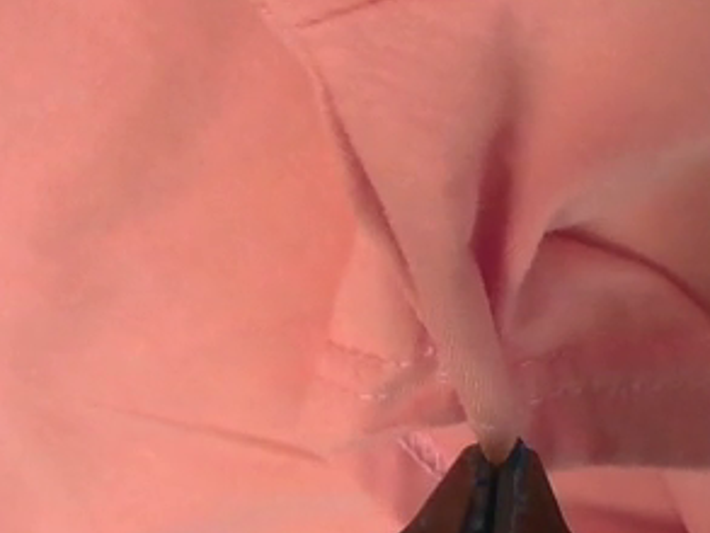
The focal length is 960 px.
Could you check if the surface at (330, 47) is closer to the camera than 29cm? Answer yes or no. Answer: yes
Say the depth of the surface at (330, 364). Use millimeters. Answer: approximately 171mm
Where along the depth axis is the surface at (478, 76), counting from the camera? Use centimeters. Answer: approximately 12.5cm
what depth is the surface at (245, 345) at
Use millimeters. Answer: approximately 172mm
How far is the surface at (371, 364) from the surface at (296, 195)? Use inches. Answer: approximately 1.5in
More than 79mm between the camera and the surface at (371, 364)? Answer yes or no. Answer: yes
